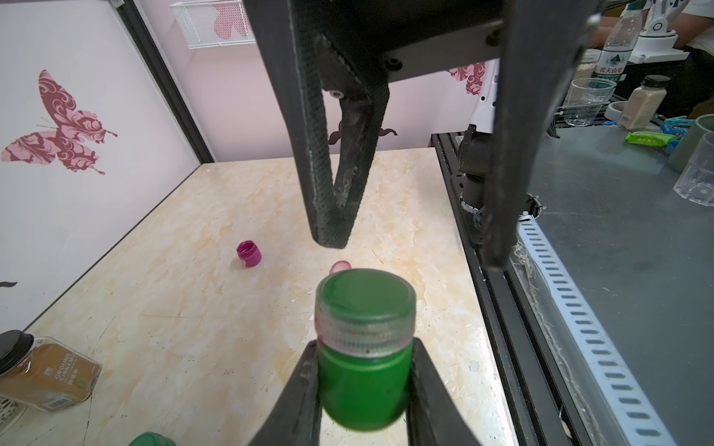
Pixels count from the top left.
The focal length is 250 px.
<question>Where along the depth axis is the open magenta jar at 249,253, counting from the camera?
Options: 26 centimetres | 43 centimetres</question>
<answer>43 centimetres</answer>
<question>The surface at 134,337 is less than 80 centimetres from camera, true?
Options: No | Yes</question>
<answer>Yes</answer>
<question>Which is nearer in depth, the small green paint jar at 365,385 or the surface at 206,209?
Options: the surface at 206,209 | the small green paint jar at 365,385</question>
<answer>the small green paint jar at 365,385</answer>
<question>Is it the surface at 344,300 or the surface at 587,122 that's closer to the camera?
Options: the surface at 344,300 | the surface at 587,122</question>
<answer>the surface at 344,300</answer>
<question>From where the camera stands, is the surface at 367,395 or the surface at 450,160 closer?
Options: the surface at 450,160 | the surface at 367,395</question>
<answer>the surface at 367,395</answer>
